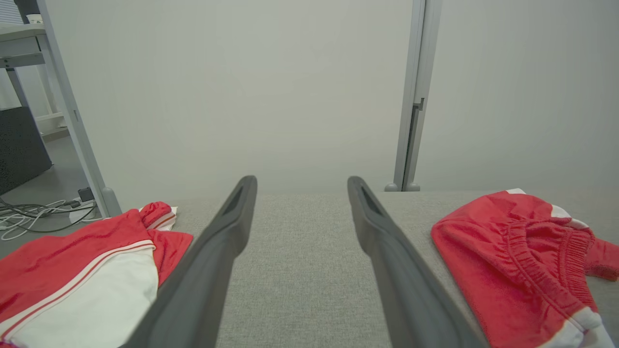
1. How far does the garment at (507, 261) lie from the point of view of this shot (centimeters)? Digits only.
22
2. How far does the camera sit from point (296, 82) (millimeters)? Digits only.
646
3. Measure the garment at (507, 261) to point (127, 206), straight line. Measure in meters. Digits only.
1.04
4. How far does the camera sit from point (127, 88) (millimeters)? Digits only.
664
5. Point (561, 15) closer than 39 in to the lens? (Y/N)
Y.
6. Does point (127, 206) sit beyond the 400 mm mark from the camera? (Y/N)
Y.
